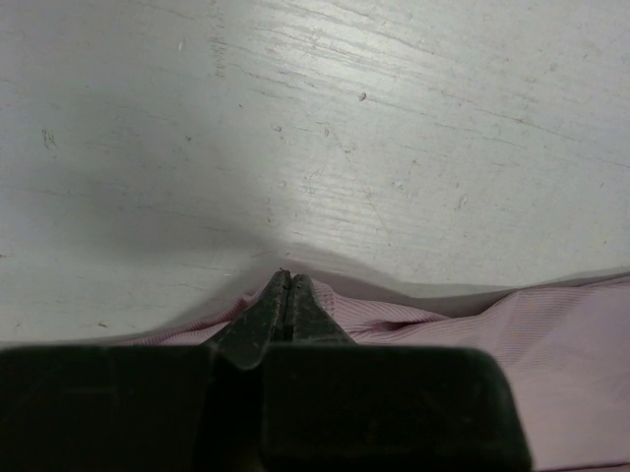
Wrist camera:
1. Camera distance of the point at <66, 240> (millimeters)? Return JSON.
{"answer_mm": 149}
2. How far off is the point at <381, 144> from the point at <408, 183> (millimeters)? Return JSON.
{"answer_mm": 23}
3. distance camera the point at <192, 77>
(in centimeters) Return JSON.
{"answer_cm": 13.3}
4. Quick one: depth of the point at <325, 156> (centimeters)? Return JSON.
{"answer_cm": 15.5}
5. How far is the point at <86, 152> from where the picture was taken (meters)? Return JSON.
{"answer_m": 0.137}
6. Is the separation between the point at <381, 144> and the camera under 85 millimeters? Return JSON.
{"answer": false}
